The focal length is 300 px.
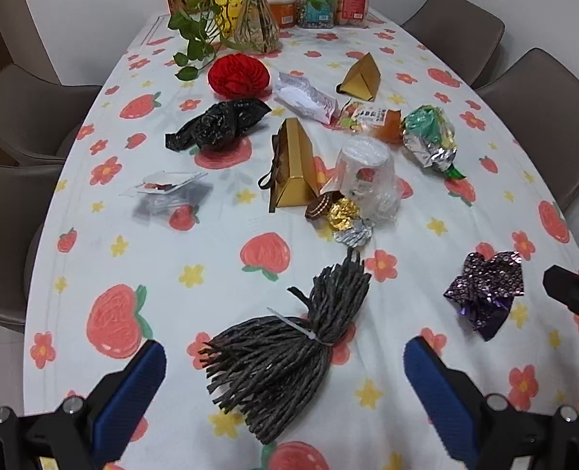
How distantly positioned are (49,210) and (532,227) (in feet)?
2.275

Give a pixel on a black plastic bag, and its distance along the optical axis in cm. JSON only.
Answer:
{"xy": [220, 123], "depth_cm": 33.2}

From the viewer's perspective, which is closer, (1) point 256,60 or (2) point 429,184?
(2) point 429,184

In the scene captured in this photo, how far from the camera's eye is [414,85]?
476 millimetres

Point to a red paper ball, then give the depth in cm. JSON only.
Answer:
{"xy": [239, 75], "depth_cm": 38.1}

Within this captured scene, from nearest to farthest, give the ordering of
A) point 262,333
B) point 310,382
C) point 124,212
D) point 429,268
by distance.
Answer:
point 310,382
point 262,333
point 429,268
point 124,212

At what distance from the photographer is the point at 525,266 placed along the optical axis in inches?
11.16

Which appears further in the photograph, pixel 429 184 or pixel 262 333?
pixel 429 184

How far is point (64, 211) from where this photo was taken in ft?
1.062

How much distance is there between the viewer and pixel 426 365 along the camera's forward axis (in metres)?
0.090

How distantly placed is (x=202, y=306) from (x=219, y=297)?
0.72 inches

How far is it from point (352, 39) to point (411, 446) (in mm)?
763

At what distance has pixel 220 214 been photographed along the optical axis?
0.315 metres

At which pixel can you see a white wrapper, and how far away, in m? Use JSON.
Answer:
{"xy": [307, 97], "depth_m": 0.397}

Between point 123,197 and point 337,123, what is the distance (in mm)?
300

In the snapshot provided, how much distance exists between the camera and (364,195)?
0.280m

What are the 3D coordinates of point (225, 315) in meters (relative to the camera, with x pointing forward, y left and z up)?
(0.258, 0.058, -0.073)

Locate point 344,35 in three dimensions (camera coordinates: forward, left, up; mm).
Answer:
(598, -135, 492)

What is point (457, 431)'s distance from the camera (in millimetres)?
63

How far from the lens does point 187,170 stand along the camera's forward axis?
351 millimetres

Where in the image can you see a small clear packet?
(167, 188)
